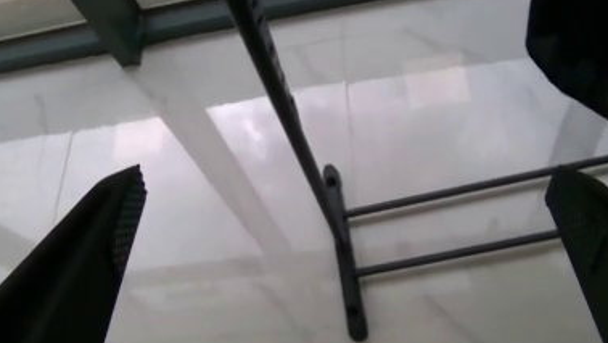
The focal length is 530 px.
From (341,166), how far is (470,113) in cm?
32.5

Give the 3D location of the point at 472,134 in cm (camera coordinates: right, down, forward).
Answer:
(38.0, -8.3, 121.1)

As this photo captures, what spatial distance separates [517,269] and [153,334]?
0.768 m

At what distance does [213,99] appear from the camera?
1411 millimetres

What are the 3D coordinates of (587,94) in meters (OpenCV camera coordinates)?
(0.437, -0.119, 0.823)

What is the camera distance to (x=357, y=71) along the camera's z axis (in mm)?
1362

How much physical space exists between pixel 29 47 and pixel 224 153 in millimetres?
751

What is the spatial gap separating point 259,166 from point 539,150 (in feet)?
2.085

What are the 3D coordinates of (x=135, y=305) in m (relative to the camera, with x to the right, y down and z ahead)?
(-0.379, 0.300, 1.159)

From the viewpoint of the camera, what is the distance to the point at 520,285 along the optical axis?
1.023 metres

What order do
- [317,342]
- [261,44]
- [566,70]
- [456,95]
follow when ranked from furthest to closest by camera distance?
[456,95]
[317,342]
[566,70]
[261,44]

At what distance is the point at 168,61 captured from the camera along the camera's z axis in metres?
1.510

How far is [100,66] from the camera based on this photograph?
1.555m

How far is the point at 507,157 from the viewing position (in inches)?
45.93

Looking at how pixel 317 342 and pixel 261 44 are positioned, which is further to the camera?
pixel 317 342

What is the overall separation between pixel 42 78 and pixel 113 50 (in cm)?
27.1

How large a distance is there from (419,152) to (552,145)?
0.940 feet

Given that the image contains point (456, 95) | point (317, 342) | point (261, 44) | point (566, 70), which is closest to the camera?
point (261, 44)

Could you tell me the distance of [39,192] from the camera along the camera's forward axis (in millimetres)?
1370

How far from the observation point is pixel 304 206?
3.945 ft

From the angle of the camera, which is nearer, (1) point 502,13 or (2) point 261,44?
(2) point 261,44

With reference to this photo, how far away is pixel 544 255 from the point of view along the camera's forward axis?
41.10 inches
